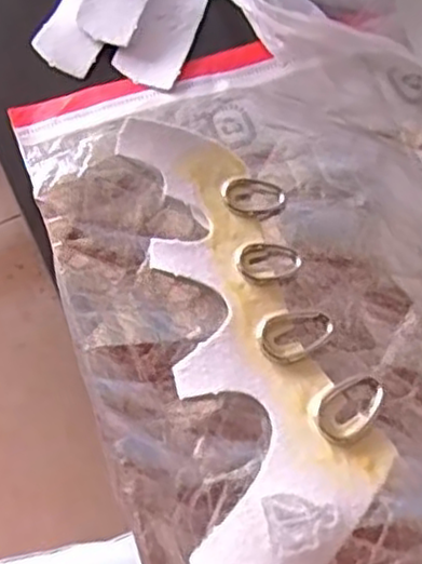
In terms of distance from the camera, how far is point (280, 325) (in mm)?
334

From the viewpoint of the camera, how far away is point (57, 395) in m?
1.045

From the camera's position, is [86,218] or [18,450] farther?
[18,450]

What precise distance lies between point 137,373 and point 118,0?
20.3cm

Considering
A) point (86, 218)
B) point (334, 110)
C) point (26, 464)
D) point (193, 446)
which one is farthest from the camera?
point (26, 464)

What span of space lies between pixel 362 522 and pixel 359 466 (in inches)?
0.77

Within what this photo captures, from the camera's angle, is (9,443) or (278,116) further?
(9,443)

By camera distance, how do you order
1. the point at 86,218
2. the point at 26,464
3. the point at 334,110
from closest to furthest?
1. the point at 86,218
2. the point at 334,110
3. the point at 26,464

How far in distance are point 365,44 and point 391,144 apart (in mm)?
50

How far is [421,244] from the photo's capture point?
357 millimetres

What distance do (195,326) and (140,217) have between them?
0.058 meters

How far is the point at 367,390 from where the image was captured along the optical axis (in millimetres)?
328

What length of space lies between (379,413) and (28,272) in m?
0.862

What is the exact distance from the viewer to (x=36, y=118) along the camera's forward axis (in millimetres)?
373

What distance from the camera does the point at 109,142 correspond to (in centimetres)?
36.4

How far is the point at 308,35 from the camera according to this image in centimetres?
36.7

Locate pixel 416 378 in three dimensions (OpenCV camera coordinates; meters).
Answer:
(0.082, 0.038, 0.333)

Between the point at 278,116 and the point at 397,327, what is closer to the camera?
the point at 397,327

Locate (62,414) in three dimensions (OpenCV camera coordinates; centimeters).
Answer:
(-20.1, 17.6, 103.8)

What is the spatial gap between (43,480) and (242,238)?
0.757 m

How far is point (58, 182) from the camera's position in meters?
0.355

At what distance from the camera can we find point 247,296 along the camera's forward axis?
0.338 metres

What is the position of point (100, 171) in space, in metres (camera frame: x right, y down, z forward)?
(-0.052, -0.053, 0.359)
